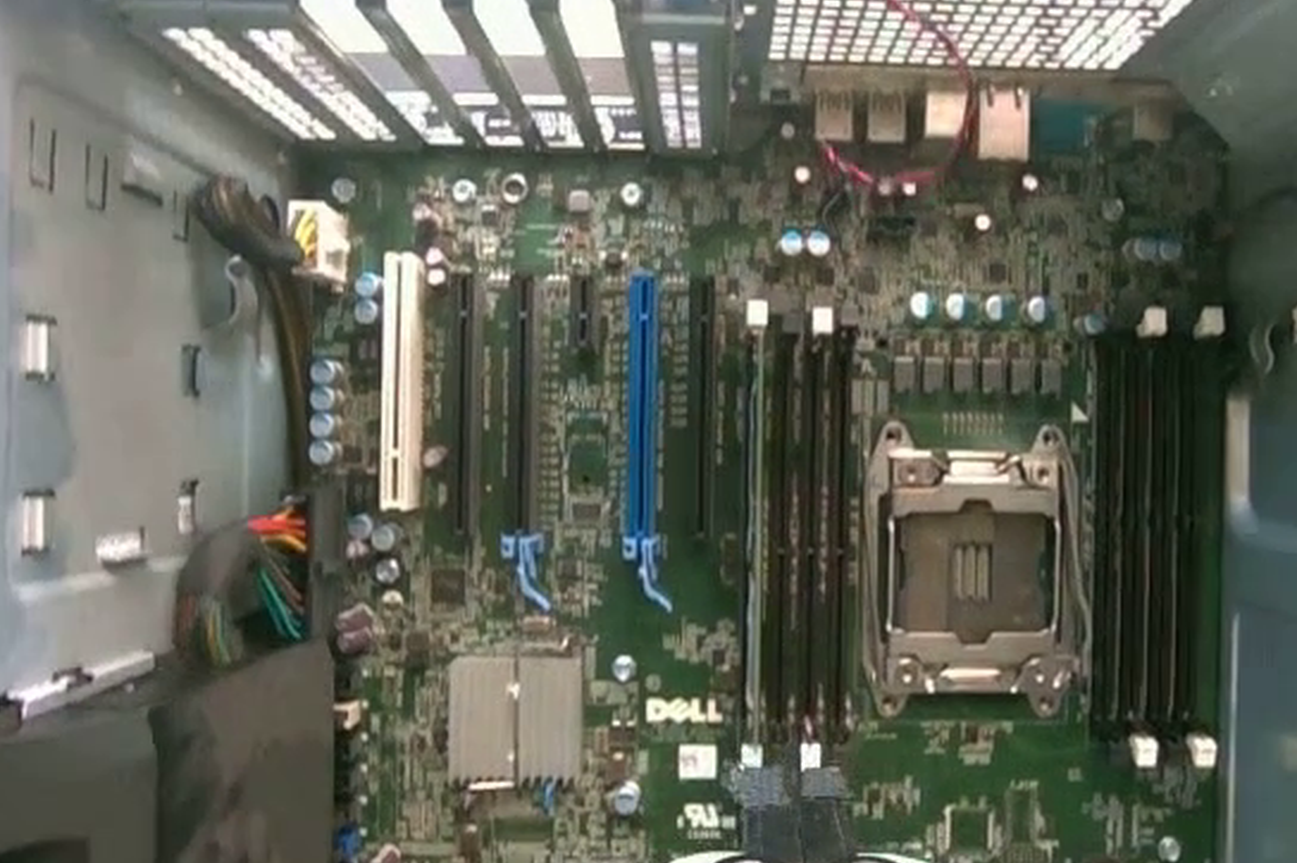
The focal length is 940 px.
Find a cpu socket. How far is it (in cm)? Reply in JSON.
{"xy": [964, 606], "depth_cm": 33.3}
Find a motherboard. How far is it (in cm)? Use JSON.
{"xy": [740, 463], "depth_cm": 33.3}
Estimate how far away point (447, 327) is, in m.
0.33
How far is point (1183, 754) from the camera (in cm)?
32.2
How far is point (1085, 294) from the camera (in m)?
0.34
